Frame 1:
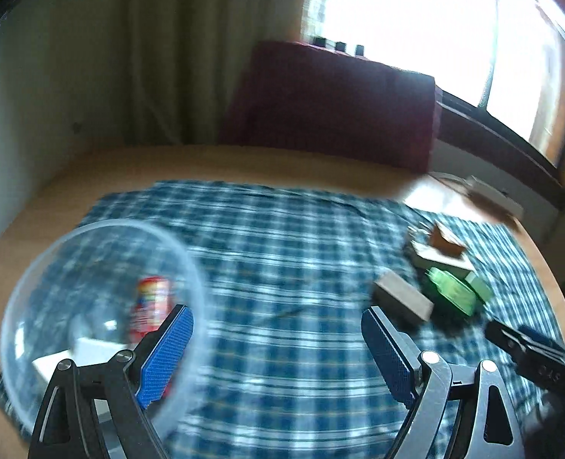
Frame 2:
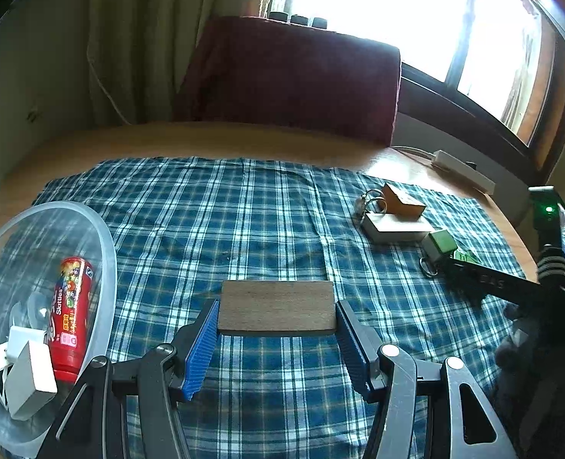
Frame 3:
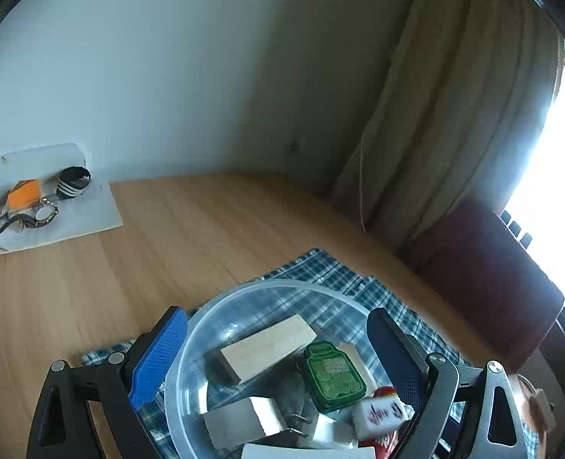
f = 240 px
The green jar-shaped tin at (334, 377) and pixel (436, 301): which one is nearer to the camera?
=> The green jar-shaped tin at (334, 377)
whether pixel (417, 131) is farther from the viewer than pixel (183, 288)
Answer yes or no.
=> Yes
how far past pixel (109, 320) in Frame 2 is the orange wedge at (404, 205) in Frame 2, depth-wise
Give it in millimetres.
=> About 139 millimetres
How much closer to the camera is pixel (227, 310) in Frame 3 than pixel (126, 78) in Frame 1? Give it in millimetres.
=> 276 millimetres
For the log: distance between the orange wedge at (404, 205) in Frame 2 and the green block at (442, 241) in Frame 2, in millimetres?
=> About 59 millimetres
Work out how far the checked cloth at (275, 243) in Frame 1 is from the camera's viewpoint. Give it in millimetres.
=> About 247 millimetres
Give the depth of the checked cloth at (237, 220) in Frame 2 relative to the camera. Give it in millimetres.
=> About 213 millimetres
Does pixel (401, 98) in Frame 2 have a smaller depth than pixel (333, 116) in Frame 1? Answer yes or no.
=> No
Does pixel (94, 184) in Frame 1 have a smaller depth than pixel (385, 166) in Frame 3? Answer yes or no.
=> Yes
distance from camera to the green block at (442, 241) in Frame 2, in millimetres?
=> About 208 millimetres
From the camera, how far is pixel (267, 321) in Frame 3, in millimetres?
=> About 218 millimetres
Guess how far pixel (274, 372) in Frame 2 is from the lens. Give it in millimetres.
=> About 122 millimetres
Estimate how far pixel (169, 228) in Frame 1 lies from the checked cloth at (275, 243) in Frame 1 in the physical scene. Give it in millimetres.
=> About 126 millimetres
